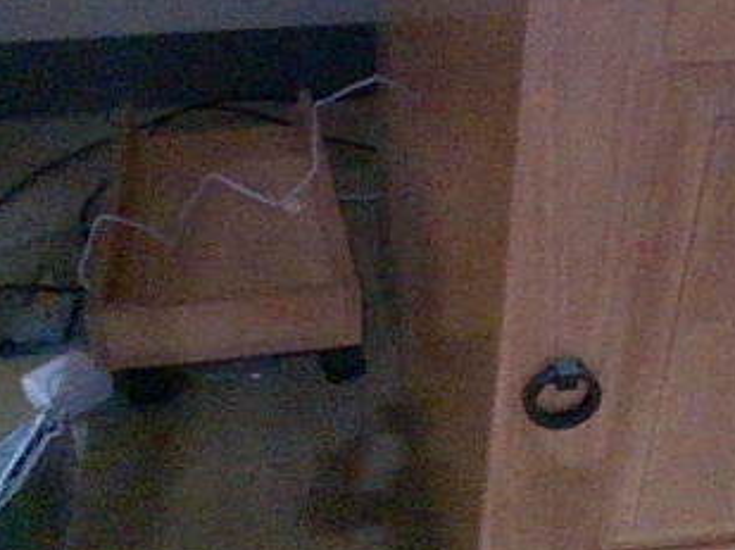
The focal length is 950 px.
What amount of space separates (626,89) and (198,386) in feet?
2.313

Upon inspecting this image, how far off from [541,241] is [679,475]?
18.3cm

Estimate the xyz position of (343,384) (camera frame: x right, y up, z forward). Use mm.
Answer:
(-25, -113, 998)

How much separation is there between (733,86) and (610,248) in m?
0.089

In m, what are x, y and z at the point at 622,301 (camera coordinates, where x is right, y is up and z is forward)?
(0.120, -0.012, 0.446)

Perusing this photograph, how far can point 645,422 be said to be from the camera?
496mm

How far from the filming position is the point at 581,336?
1.502 ft

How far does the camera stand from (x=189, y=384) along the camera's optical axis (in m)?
1.001

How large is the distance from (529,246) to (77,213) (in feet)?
3.696

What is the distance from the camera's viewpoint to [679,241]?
429 millimetres

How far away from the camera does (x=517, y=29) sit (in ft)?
1.220

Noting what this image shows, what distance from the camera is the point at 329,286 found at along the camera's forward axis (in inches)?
38.15

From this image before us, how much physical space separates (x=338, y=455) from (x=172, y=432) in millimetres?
169

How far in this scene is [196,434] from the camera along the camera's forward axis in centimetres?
93.5

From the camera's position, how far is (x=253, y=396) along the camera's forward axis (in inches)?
38.74

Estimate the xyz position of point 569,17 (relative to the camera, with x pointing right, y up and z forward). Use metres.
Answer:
(0.077, 0.099, 0.358)

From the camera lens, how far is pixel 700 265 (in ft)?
1.435

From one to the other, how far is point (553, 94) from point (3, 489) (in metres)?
0.326
